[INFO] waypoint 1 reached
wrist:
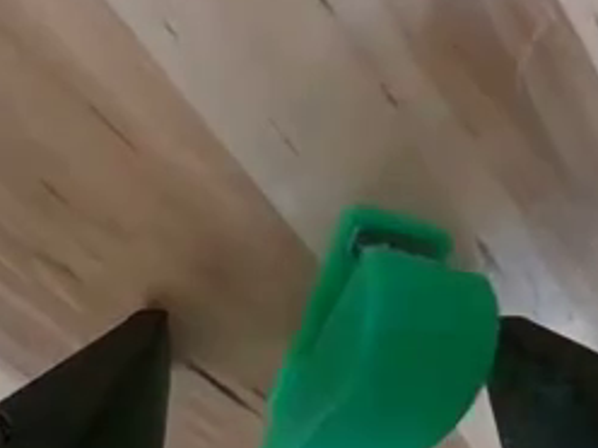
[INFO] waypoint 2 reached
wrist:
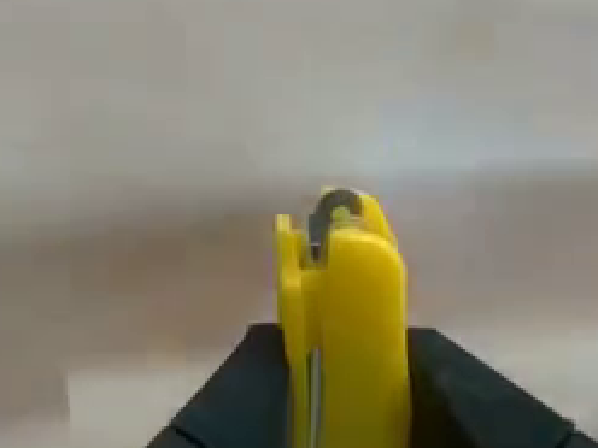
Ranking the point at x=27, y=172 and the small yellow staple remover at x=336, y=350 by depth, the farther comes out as the point at x=27, y=172.
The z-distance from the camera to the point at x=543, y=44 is 20.5 centimeters.
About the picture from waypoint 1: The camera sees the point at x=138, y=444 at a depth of 8.7 centimeters.
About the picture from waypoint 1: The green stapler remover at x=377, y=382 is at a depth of 8.8 centimeters.
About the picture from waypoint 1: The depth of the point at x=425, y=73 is 9.8 centimeters.
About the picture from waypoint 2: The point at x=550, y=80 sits 20.7 centimeters from the camera.
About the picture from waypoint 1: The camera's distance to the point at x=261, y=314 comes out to 10.8 centimeters.
